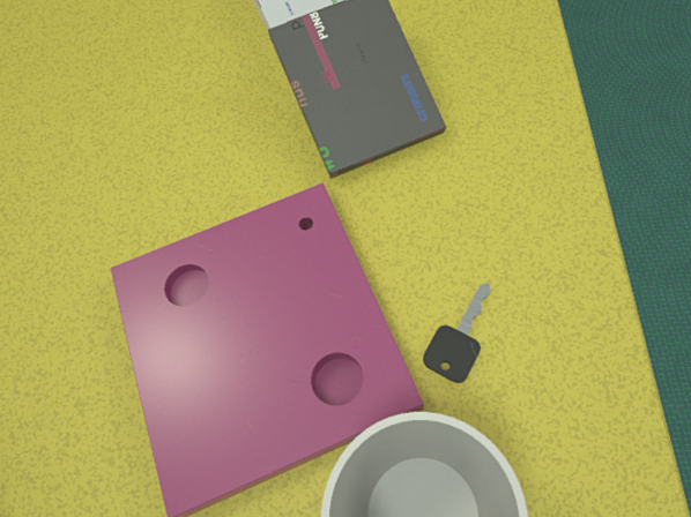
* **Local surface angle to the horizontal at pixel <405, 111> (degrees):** 20°
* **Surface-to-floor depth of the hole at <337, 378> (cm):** 1.1 cm
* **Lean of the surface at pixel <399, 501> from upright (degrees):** 90°
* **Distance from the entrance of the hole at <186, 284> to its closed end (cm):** 0.8 cm
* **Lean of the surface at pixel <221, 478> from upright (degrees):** 90°
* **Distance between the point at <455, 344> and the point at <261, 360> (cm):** 8.8 cm
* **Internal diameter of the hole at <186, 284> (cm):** 2.2 cm
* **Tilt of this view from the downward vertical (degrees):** 25°
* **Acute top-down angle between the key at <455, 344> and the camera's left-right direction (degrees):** 59°
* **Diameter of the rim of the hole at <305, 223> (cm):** 0.7 cm
